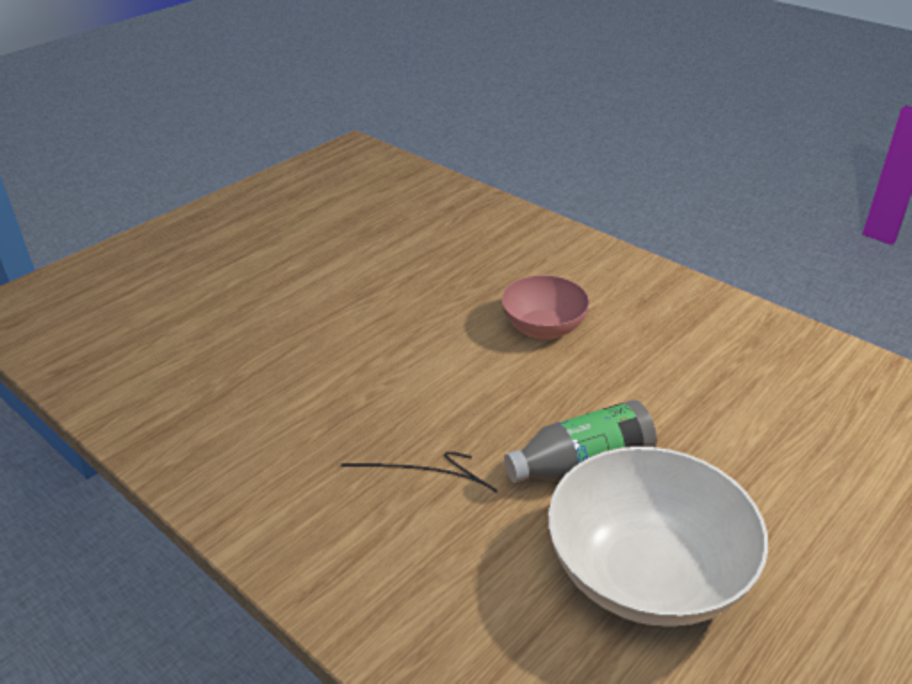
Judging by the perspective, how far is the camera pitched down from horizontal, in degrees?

38

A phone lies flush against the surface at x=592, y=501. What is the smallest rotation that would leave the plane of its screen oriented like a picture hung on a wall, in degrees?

39

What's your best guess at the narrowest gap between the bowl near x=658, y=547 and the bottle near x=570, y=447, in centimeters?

2.3

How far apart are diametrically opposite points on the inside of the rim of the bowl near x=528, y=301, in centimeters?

10.3

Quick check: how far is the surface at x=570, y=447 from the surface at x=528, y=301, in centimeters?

30.0

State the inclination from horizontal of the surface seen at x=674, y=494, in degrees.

51

